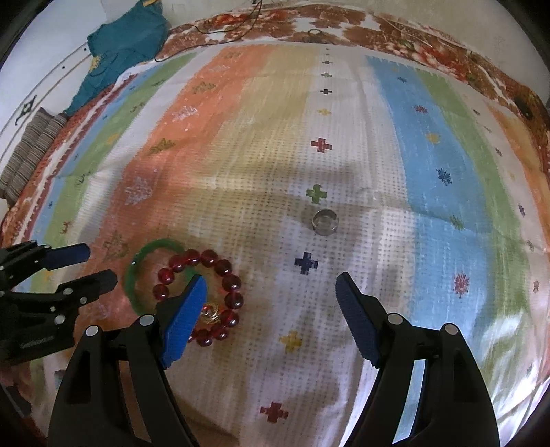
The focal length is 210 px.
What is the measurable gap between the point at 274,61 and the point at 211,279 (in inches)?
14.50

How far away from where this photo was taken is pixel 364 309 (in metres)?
0.081

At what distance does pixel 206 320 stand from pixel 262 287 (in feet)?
0.162

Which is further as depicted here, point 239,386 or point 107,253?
point 107,253

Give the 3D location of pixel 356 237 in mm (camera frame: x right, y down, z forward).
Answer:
(62, 9, 151)

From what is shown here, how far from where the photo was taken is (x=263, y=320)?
13.5 cm

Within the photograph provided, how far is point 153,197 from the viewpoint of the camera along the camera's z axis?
0.192 meters

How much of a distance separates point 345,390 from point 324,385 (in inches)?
0.65

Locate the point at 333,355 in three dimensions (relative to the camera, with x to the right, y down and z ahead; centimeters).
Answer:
(4.0, 8.7, 11.9)

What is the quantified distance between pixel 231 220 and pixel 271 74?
0.256 meters

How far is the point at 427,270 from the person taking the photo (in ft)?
0.437

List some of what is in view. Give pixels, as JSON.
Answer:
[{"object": "small silver ring", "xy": [325, 222]}, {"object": "bangle", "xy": [138, 275]}, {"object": "bead bracelet", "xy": [227, 285]}]

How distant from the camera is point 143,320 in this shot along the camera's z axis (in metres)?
0.069

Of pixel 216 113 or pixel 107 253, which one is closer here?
pixel 107 253

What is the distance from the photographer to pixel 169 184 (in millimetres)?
196

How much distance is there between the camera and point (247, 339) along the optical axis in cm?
13.1

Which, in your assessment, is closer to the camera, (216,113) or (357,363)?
(357,363)

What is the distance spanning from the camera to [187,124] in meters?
0.236
